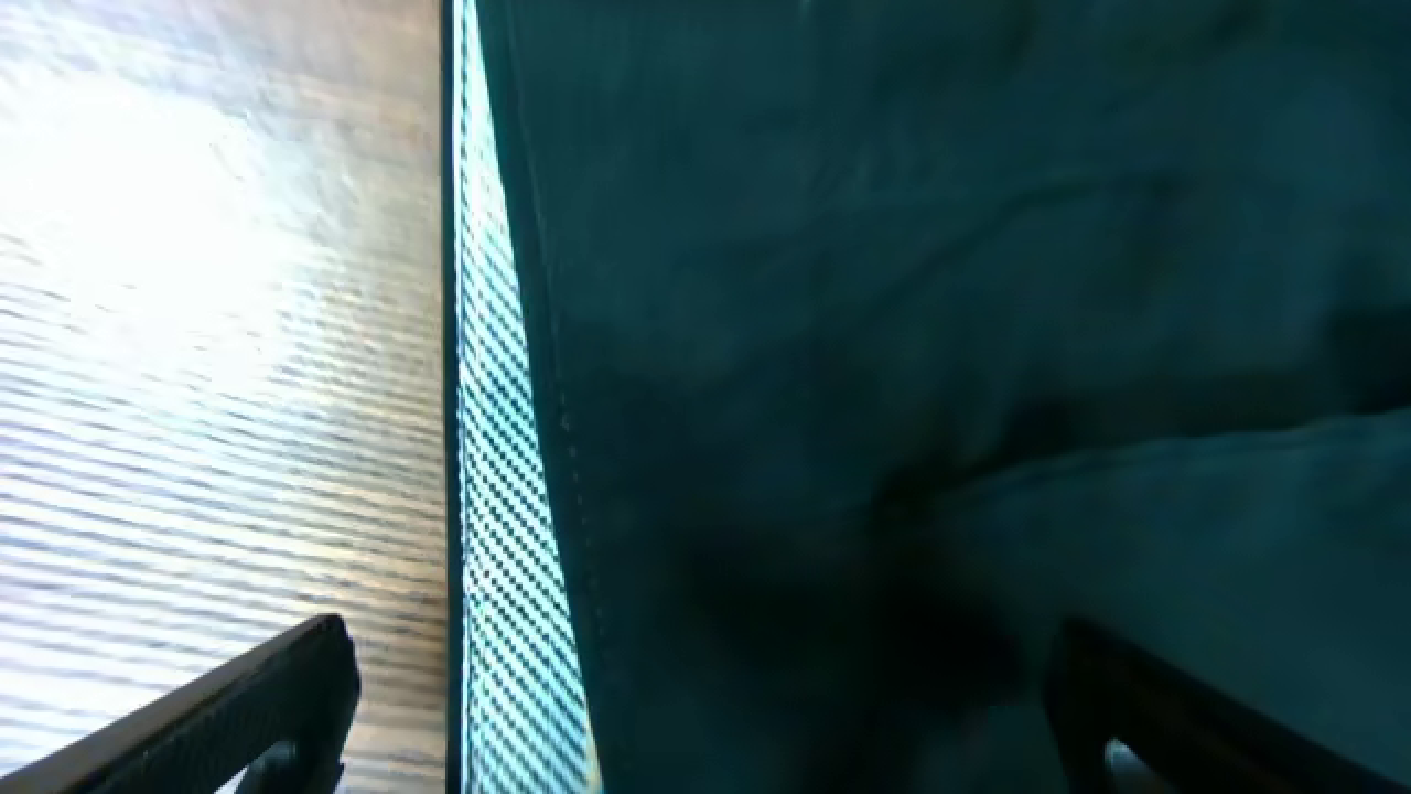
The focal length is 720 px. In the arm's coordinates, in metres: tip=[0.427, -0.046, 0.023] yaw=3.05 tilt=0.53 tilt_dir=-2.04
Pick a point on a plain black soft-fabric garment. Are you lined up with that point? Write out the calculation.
Plain black soft-fabric garment: pixel (962, 252)
Spot straight below the gripper: (663, 595)
Gap right in the picture ≈ 0.058 m
Gap up in the picture ≈ 0.065 m
Picture right, in the arm's axes = (cos(yaw), sin(yaw)) = (cos(3.05), sin(3.05)) = (-0.996, 0.091)
Picture up, in the arm's axes = (-sin(yaw), cos(yaw)) = (-0.091, -0.996)
Move = gap right × picture right + gap up × picture up = 0.058 × (-0.996, 0.091) + 0.065 × (-0.091, -0.996) = (-0.064, -0.059) m
Target = tip + move = (0.427, -0.046) + (-0.064, -0.059) = (0.363, -0.105) m
Distance to move = √((-0.064)² + (-0.059)²) = 0.087 m
Lined up (within 0.02 m)? 0.087 ≥ 0.02, so no
